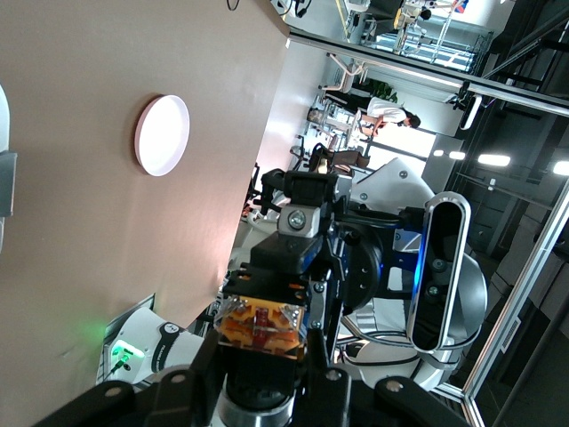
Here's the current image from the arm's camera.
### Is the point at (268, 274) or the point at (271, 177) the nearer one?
Of the point at (268, 274) and the point at (271, 177), the shallower in depth is the point at (268, 274).

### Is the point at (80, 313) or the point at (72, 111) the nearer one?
Of the point at (80, 313) and the point at (72, 111), the shallower in depth is the point at (72, 111).

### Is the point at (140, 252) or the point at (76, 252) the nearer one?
Of the point at (140, 252) and the point at (76, 252), the shallower in depth is the point at (76, 252).

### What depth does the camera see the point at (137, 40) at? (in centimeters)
The point at (137, 40) has a depth from the camera of 62.8cm.

